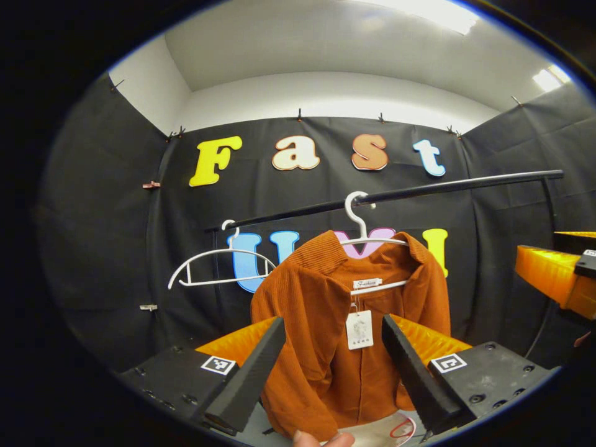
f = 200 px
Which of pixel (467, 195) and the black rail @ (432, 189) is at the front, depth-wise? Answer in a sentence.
From the camera's viewpoint, the closer of pixel (467, 195) and the black rail @ (432, 189) is the black rail @ (432, 189).
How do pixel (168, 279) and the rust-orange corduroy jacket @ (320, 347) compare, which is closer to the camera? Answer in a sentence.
Of the two, pixel (168, 279) and the rust-orange corduroy jacket @ (320, 347), the one nearest the camera is the rust-orange corduroy jacket @ (320, 347).
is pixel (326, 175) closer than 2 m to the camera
Yes.
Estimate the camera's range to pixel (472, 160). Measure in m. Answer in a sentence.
Pixel (472, 160) is at a depth of 0.882 m.
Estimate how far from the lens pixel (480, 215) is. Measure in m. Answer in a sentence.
Looking through the camera, pixel (480, 215) is about 0.809 m away.
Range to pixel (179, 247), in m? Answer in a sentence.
From where the picture was taken, pixel (179, 247) is about 0.873 m away.
